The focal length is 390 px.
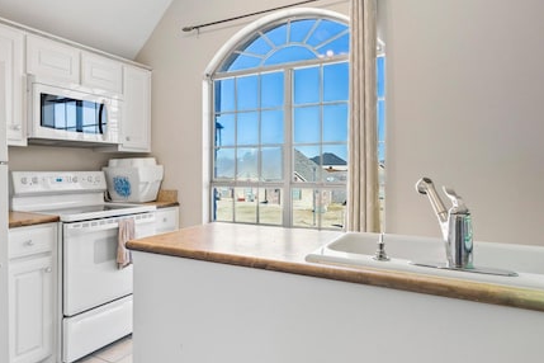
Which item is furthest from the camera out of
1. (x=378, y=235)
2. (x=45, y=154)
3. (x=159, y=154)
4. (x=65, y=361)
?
(x=159, y=154)

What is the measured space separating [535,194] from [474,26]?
1.06m

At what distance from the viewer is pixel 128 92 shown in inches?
131

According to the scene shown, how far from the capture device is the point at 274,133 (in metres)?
3.33

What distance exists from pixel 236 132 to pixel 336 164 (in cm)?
95

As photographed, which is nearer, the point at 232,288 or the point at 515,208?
the point at 232,288

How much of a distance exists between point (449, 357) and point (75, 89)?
9.34ft

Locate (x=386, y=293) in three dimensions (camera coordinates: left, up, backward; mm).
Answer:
(-297, -297, -1072)

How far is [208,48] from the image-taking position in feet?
11.0

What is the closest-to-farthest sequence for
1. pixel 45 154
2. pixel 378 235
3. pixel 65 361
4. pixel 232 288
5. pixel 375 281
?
pixel 375 281 < pixel 232 288 < pixel 378 235 < pixel 65 361 < pixel 45 154

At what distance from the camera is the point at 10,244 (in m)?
1.99

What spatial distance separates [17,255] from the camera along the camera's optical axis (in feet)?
6.66

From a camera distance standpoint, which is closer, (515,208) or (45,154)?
(515,208)

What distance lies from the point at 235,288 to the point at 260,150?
2.21 m

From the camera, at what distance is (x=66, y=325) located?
227 cm

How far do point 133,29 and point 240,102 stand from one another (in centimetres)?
121

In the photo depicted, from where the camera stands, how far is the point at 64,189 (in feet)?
9.68

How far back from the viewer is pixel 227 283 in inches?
50.0

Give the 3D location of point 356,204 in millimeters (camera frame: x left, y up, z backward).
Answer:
(-552, -152, -2644)

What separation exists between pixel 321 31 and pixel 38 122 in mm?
2235

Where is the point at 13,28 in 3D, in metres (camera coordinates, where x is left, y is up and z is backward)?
(1.75, 1.03, -2.40)

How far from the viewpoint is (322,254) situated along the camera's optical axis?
47.5 inches

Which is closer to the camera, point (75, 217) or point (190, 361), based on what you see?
point (190, 361)
